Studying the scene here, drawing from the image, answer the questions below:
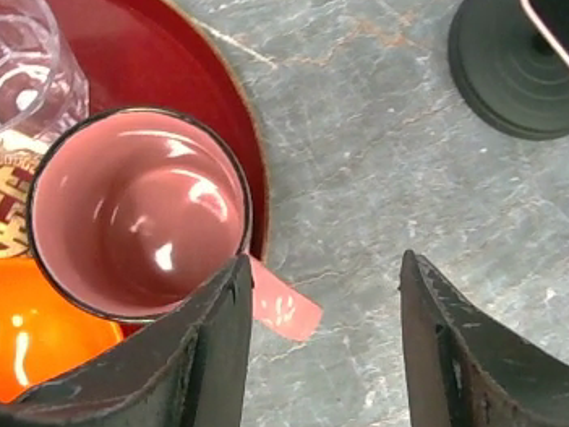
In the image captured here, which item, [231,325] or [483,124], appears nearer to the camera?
[231,325]

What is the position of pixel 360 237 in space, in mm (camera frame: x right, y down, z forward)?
(46, 14, 379)

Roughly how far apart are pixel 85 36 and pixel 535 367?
14.21 inches

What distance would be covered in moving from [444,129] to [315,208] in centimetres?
9.5

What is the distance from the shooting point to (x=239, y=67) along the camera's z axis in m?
0.388

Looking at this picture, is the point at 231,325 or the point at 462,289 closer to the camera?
the point at 231,325

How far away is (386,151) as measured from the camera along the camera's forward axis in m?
0.386

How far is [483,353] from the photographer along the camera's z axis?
3.46 inches

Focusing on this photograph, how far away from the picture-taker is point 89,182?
0.276 metres

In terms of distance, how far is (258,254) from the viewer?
1.164ft

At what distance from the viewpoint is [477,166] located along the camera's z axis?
0.386m

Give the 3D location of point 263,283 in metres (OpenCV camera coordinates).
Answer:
(-0.008, 0.028, 0.260)

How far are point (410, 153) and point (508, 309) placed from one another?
111 millimetres

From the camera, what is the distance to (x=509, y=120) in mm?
373

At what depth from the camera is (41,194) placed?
254 millimetres

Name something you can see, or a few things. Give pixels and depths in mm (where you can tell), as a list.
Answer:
- red tray [154,44]: 382 mm
- phone stand [511,69]: 377 mm
- pink mug [138,215]

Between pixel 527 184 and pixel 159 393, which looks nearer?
pixel 159 393

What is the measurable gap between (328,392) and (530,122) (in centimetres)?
20.0
